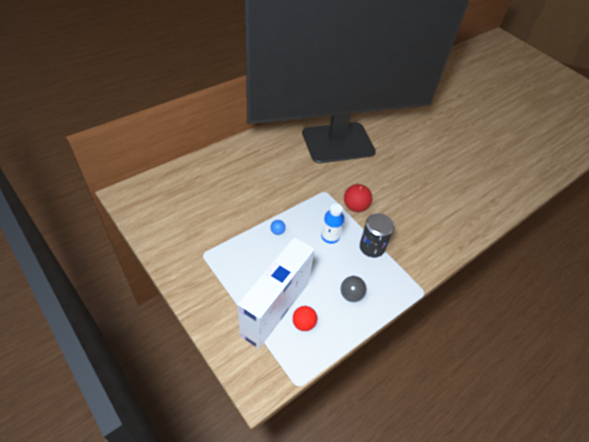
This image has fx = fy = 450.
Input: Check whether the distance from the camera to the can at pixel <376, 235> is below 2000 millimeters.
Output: Yes.
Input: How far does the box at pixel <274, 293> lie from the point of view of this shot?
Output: Around 951 millimeters.
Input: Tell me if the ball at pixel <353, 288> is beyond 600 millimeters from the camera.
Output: Yes.
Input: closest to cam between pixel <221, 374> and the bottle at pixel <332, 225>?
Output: Pixel <221, 374>.
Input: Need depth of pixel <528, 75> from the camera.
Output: Around 1845 millimeters.
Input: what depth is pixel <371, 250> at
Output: Around 1185 millimeters.
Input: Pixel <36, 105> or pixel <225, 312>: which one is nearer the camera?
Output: Pixel <225, 312>.
